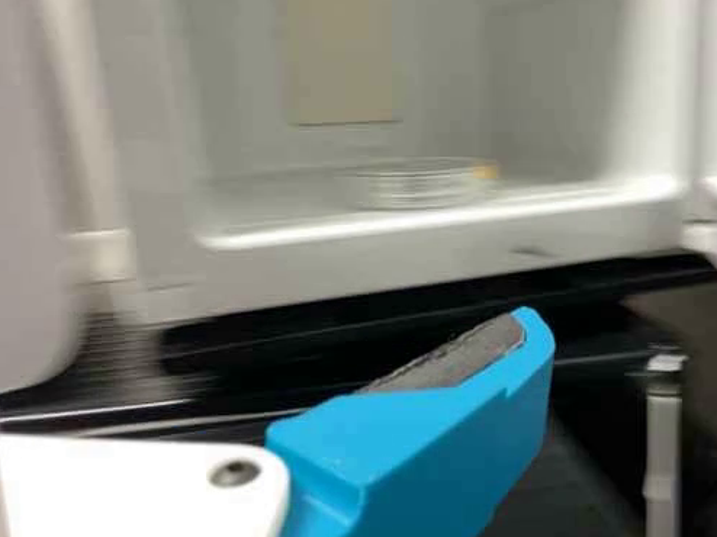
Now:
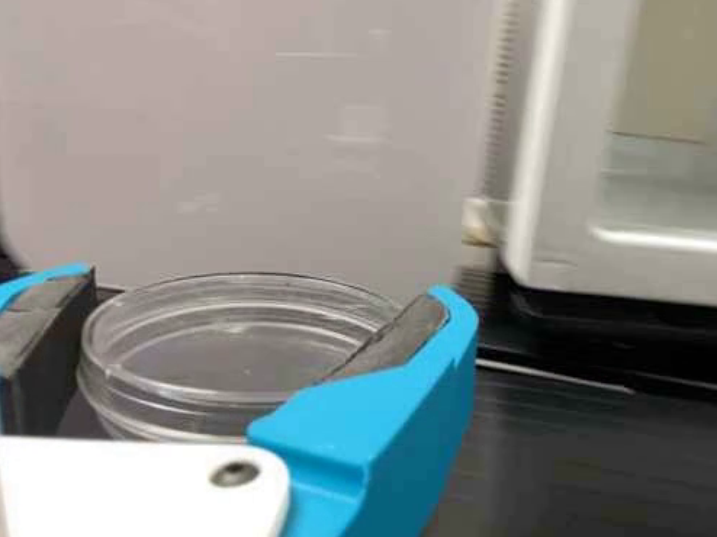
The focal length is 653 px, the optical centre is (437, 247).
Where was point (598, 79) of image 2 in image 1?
[155, 55]
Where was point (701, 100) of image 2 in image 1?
[383, 77]
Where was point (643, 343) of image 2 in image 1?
[307, 356]
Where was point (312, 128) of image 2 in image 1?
out of view
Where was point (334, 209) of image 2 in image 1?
out of view
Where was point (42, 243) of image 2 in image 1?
out of view
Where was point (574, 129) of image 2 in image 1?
[144, 123]
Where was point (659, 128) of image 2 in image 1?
[349, 112]
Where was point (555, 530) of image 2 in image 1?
out of view
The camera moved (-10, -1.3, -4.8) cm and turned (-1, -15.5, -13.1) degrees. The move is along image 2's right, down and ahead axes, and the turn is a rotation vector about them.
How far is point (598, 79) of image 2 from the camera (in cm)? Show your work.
In image 1: (155, 55)
Lens distortion: small
Without the rotation = (155, 55) rotated by (1, 15.5, 13.1) degrees = (392, 19)
Shift in x = 392 - 598 = -206 px
Pixels from centre = 392 - 437 = -45 px
Depth = (focal length * move right - pixels from centre * move ahead) / shift = (653 * (-10) - (-45) * (-4.8)) / (-206) = (-6530 - 216) / (-206) = -6746 / (-206) = 32.7 cm
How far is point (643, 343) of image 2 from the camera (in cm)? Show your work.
In image 1: (307, 356)
Lens distortion: small
Without the rotation = (307, 356) rotated by (1, 15.5, 13.1) degrees = (465, 331)
Shift in x = 465 - 643 = -178 px
Pixels from centre = 465 - 437 = 28 px
Depth = (focal length * move right - pixels from centre * move ahead) / shift = (653 * (-10) - 28 * (-4.8)) / (-178) = (-6530 - (-134.4)) / (-178) = -6395.6 / (-178) = 35.9 cm
